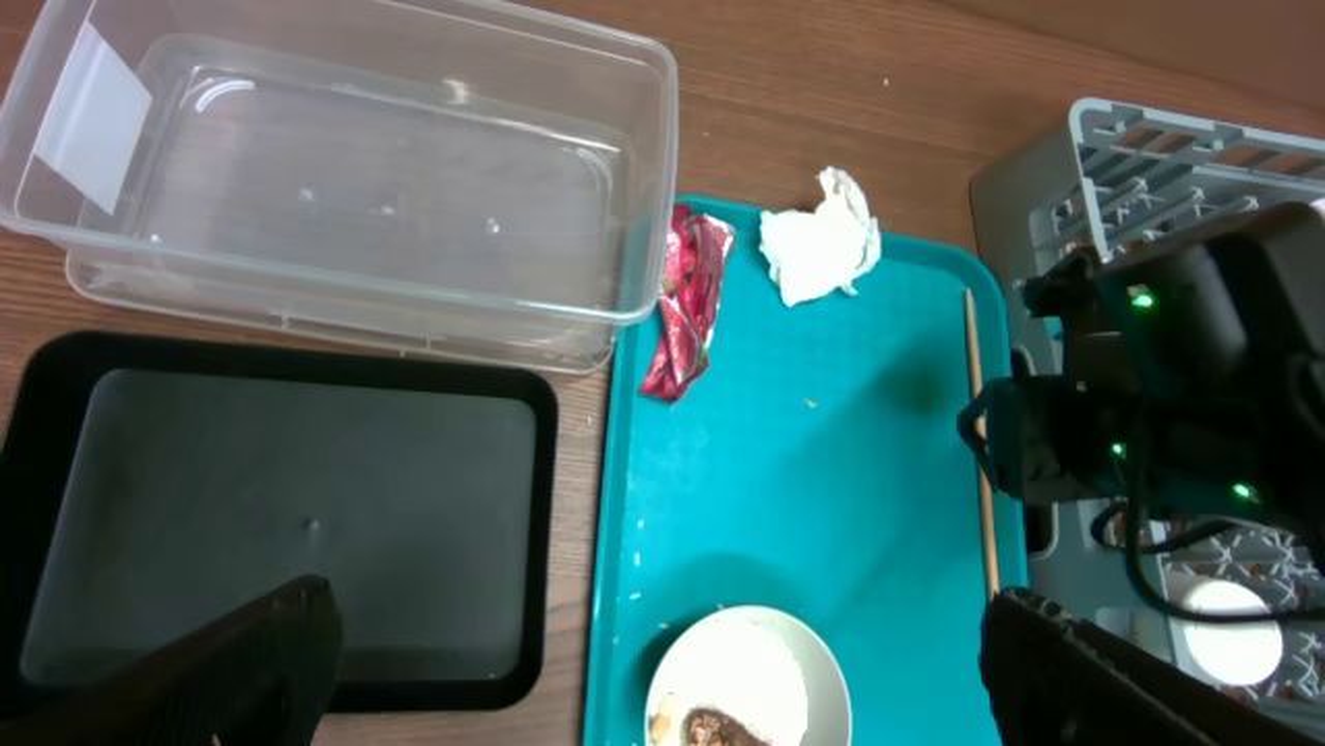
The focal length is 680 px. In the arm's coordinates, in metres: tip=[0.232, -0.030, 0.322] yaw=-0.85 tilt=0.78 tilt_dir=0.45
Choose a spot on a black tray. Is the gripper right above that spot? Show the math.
Black tray: at (292, 498)
Where the gripper would land: (520, 584)
Gap right in the image ≈ -0.130 m
Gap up in the image ≈ 0.045 m
Image right, in the arm's axes = (cos(yaw), sin(yaw)) = (cos(-0.85), sin(-0.85)) = (0.660, -0.751)
Image up, in the arm's axes = (-sin(yaw), cos(yaw)) = (0.751, 0.660)
Move = gap right · image right + gap up · image up = -0.130 · (0.660, -0.751) + 0.045 · (0.751, 0.660) = (-0.052, 0.127) m
Goal = tip + move = (0.232, -0.030) + (-0.052, 0.127) = (0.180, 0.097) m
Length of the move = √((-0.052)² + 0.127²) = 0.137 m
Lined up (within 0.02 m)? 0.137 ≥ 0.02, so no
